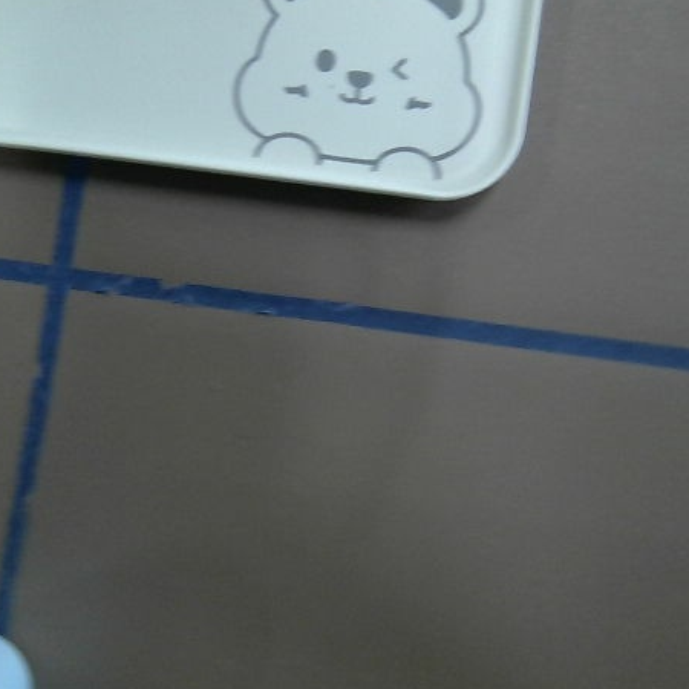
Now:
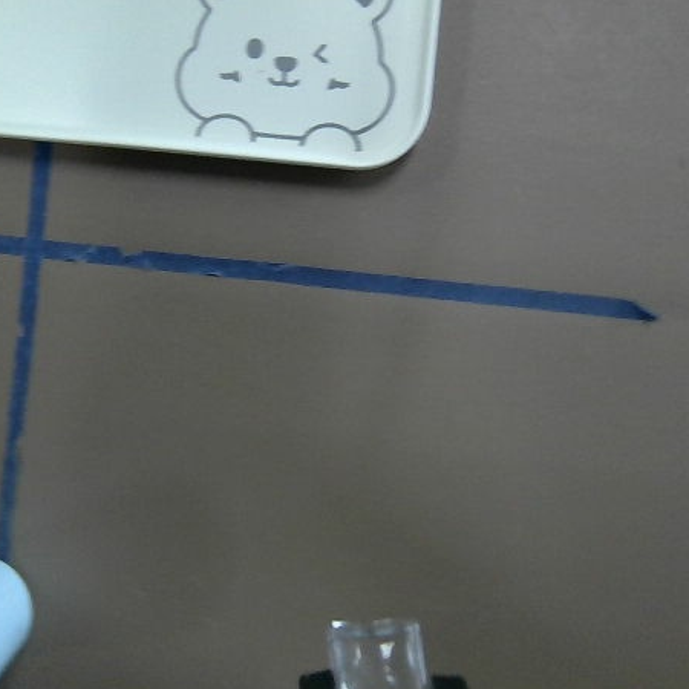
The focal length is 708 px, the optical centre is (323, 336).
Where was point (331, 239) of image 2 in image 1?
[403, 278]
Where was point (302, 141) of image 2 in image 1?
[374, 166]
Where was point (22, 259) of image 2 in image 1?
[44, 289]
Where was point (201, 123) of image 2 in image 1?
[260, 142]
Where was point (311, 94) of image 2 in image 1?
[387, 113]
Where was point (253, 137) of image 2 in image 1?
[319, 159]
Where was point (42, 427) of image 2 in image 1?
[58, 483]
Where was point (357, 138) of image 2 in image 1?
[437, 165]
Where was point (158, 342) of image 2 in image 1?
[199, 388]
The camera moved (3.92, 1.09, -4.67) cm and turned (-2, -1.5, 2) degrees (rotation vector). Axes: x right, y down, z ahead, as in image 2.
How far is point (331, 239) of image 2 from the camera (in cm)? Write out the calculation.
Match in image 1: (403, 278)
Lens distortion: small
Without the rotation = (403, 278) rotated by (2, 1.5, -2) degrees = (420, 250)
Disparity in x = 420 - 331 = 89 px
Pixels from centre = 420 - 323 = 97 px
Depth = (focal length * move right - pixels from centre * move ahead) / disparity = (708 * 3.92 - 97 * (-4.67)) / 89 = (2775.36 - (-452.99)) / 89 = 3228.35 / 89 = 36.3 cm
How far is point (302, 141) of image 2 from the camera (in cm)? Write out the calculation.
Match in image 1: (374, 166)
Lens distortion: small
Without the rotation = (374, 166) rotated by (2, 1.5, -2) degrees = (387, 137)
Disparity in x = 387 - 302 = 85 px
Pixels from centre = 387 - 323 = 64 px
Depth = (focal length * move right - pixels from centre * move ahead) / disparity = (708 * 3.92 - 64 * (-4.67)) / 85 = (2775.36 - (-298.88)) / 85 = 3074.24 / 85 = 36.2 cm
